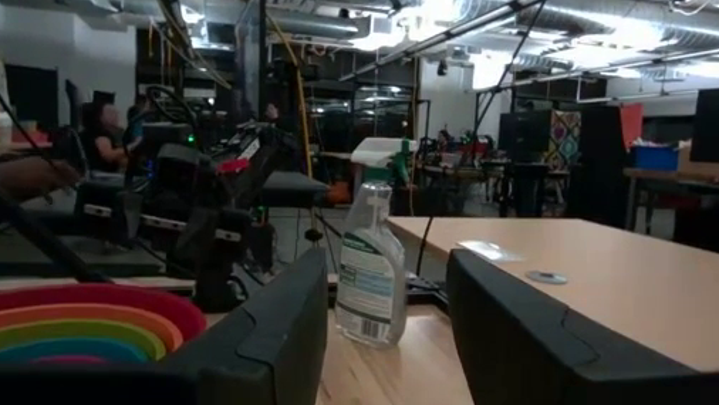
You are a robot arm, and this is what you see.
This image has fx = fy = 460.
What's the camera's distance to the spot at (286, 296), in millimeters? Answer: ~78 millimeters
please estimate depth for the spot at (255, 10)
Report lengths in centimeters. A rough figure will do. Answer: ~107 centimeters
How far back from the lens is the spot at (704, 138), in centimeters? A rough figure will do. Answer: ~241 centimeters
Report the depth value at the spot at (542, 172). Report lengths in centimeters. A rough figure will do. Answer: ~372 centimeters
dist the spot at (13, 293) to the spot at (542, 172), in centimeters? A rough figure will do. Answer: ~377 centimeters
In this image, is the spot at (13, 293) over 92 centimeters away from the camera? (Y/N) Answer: N
